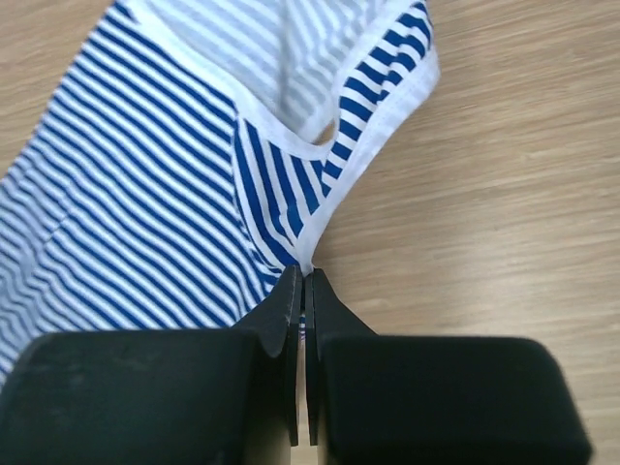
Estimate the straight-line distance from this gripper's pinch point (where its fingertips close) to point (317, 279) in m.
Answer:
0.020

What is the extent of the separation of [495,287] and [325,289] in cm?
13.4

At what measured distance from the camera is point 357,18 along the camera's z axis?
0.214m

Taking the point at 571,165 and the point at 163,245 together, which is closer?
the point at 571,165

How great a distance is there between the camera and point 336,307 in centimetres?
10.2

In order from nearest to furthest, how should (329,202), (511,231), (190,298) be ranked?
(329,202) → (511,231) → (190,298)

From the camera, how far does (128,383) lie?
0.105ft

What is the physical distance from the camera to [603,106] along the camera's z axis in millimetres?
200

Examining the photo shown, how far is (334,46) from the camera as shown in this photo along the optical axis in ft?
0.713

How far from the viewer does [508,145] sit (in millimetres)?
209

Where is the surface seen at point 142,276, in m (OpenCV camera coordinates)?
(-0.109, 0.029, 0.244)

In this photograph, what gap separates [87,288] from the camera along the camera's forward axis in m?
0.250

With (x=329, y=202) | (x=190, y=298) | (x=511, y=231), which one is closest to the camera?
(x=329, y=202)

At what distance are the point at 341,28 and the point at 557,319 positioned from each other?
0.201 meters

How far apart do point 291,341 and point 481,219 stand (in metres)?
0.168

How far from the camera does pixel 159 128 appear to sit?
0.776 feet

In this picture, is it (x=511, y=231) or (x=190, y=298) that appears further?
(x=190, y=298)

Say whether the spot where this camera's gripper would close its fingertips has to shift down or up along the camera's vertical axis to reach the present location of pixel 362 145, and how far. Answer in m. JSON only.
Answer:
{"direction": "up", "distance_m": 0.060}

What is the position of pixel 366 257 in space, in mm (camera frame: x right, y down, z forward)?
(32, 15, 224)

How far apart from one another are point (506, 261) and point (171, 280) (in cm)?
19.9

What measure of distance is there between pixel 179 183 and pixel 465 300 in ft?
0.605

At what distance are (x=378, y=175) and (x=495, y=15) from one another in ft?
0.362

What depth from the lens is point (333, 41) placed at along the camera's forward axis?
8.57 inches

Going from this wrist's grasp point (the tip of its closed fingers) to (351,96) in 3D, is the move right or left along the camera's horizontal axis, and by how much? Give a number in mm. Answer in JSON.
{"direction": "right", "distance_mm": 23}

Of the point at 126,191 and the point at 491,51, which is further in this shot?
the point at 126,191

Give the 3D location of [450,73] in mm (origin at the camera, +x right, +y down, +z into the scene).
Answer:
(80, -91, 216)

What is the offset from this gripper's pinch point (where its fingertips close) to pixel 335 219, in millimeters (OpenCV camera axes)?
(17, -26, 78)
